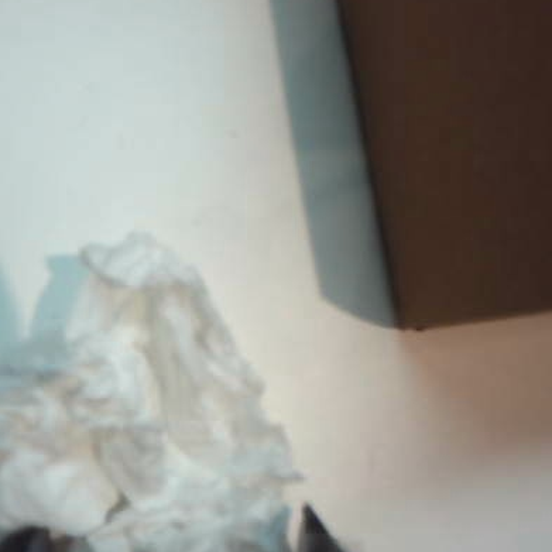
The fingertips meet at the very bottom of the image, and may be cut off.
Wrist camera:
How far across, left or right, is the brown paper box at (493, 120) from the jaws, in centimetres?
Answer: right by 5
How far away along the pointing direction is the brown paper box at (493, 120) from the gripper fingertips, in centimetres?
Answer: 3
